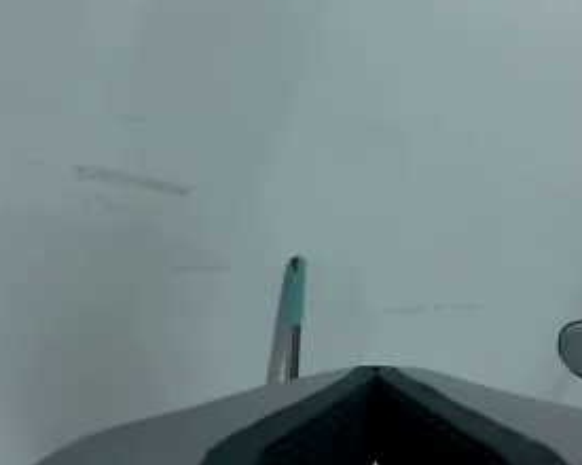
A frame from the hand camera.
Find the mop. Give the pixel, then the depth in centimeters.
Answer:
x=291, y=322, 49.3 cm
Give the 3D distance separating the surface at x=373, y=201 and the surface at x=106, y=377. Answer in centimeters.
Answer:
It's about 47.4 cm.
